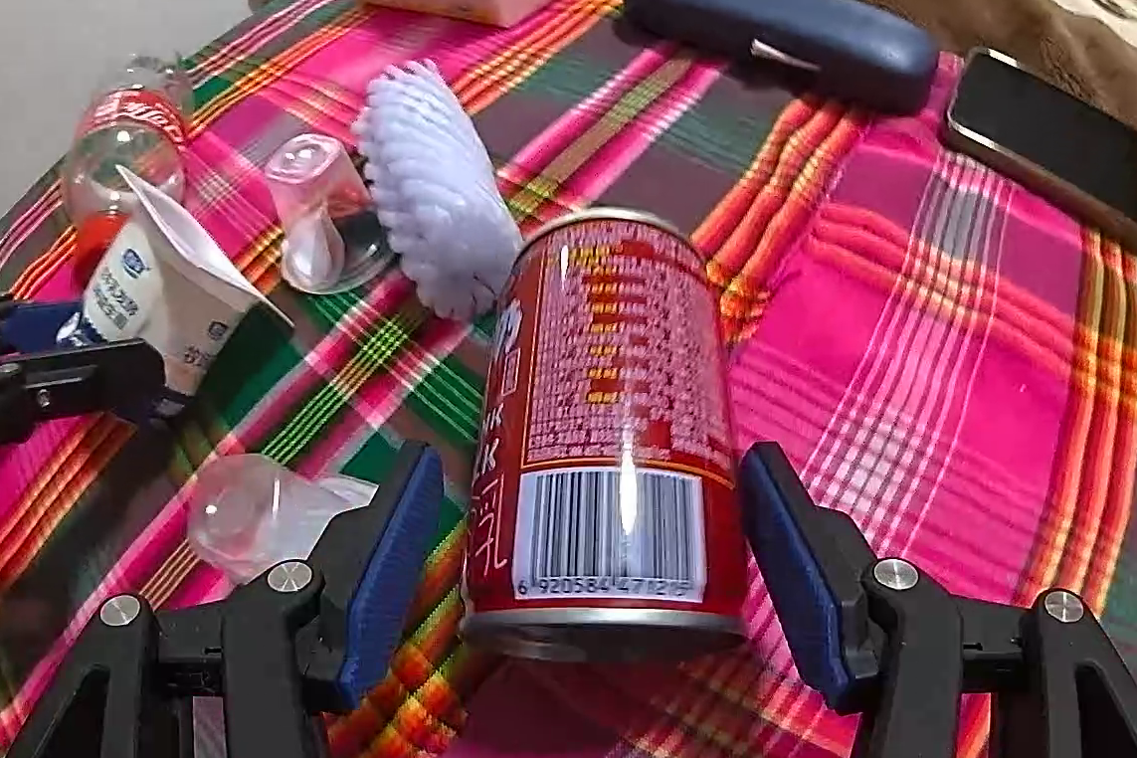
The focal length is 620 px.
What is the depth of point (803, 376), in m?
0.153
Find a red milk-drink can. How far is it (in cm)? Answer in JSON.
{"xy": [611, 430], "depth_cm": 9.9}
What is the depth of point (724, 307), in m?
0.169
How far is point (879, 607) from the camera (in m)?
0.069
